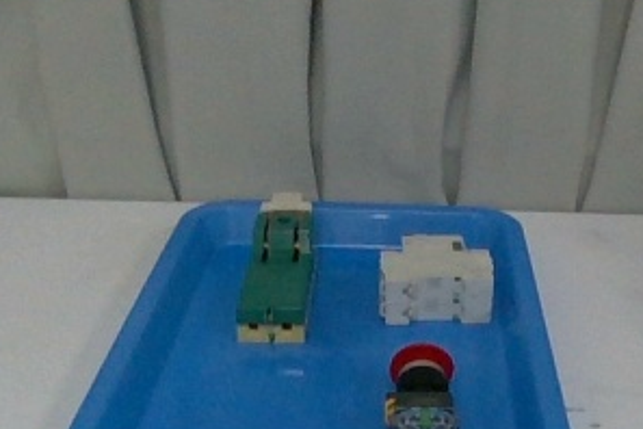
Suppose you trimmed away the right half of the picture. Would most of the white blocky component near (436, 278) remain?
No
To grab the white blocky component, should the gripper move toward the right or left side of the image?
Right
